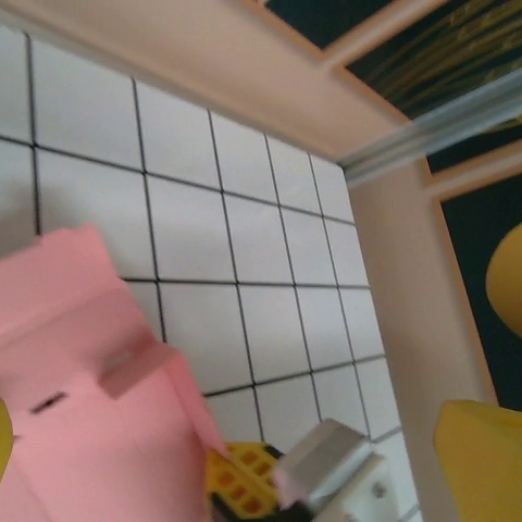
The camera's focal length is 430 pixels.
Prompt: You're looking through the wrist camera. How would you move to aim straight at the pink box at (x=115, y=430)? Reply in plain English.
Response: Getting the TCP in line with the pink box takes 6.5cm to the left and 14.0cm down.

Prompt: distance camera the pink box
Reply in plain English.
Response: The image puts the pink box at a depth of 26.8cm.

